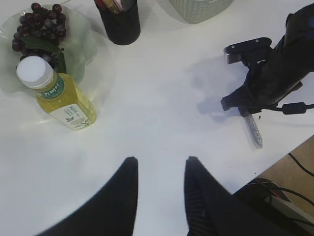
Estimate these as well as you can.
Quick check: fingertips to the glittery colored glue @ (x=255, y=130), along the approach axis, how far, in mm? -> about 336 millimeters
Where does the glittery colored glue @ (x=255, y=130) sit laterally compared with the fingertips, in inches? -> right by 7.5 inches
